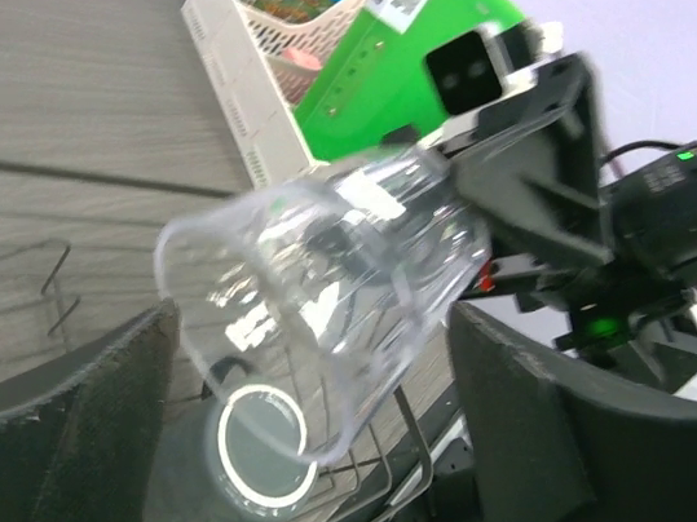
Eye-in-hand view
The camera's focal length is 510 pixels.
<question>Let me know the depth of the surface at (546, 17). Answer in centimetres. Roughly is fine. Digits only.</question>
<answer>65</answer>
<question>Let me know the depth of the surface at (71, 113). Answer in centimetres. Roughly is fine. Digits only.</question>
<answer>46</answer>
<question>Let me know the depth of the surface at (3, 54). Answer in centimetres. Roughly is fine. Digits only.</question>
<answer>44</answer>
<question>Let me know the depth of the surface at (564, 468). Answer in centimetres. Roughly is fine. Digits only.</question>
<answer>8</answer>
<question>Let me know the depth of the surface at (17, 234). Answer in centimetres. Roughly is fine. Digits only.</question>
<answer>37</answer>
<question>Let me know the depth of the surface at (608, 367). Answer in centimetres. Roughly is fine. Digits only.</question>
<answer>30</answer>
